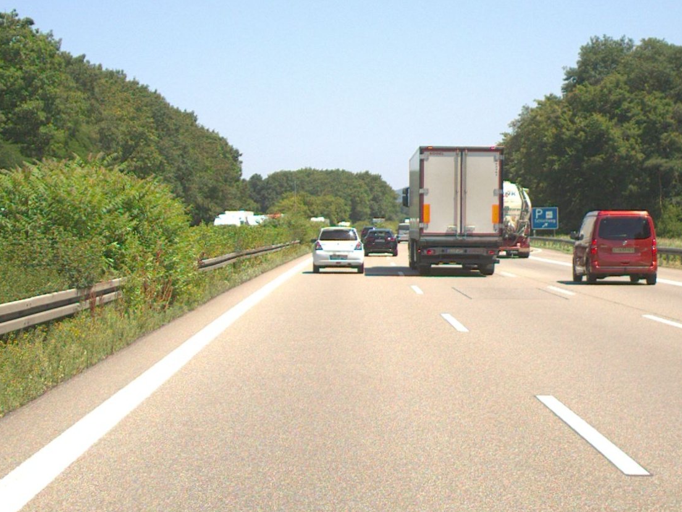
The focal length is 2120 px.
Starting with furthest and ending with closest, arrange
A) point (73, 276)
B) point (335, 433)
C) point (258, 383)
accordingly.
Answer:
1. point (73, 276)
2. point (258, 383)
3. point (335, 433)

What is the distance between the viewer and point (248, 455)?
13881 millimetres

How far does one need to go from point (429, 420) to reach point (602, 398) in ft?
8.75

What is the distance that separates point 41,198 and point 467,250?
32615mm

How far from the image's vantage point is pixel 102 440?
578 inches

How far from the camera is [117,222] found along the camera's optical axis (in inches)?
1273

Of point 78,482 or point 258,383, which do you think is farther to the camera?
point 258,383

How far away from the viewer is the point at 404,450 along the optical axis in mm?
14218

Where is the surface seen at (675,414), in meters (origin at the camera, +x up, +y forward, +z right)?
(-1.27, 17.07, 2.70)

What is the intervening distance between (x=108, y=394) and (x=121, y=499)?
7154 mm

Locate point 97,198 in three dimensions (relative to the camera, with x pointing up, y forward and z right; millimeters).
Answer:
(862, 32138, -3684)

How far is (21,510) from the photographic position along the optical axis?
1152 centimetres

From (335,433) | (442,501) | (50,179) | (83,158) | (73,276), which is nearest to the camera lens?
(442,501)

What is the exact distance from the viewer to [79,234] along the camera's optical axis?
26.6 metres

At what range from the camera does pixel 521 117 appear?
210ft

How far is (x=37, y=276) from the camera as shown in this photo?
24478 millimetres

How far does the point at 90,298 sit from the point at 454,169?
125ft

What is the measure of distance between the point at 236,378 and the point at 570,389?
3309 mm

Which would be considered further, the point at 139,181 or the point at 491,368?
the point at 139,181

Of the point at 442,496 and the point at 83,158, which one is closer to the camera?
the point at 442,496

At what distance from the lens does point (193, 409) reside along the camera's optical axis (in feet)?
56.6

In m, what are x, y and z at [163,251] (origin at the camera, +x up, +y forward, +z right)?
(0.08, 34.45, -2.89)

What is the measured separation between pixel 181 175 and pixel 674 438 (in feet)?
73.5
